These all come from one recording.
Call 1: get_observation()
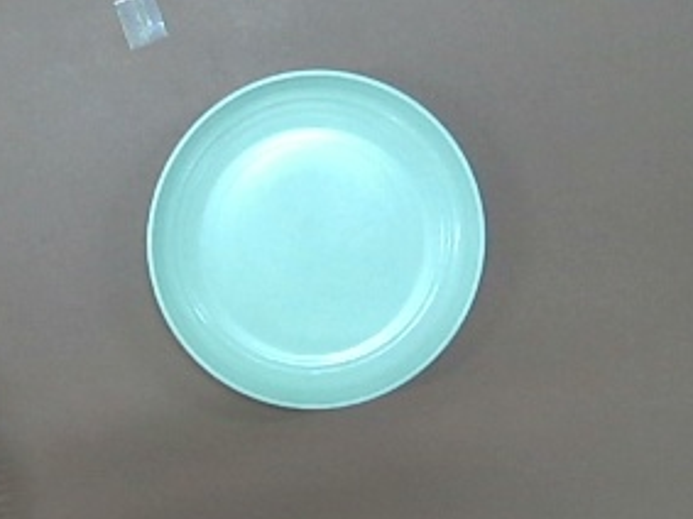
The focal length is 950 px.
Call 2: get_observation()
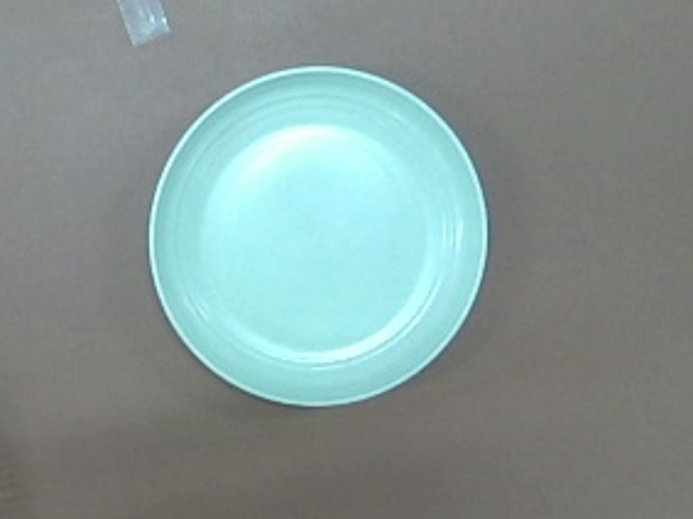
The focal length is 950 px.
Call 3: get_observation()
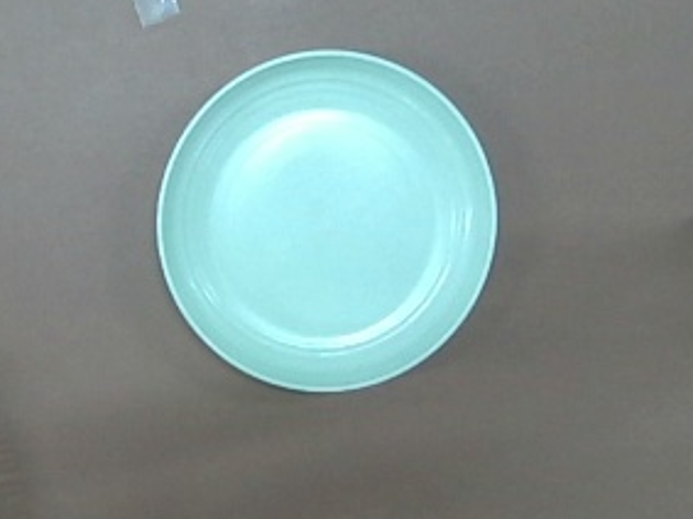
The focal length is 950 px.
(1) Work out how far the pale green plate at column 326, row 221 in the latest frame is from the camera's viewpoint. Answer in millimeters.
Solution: approx. 571 mm
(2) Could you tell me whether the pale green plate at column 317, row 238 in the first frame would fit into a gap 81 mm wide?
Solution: no
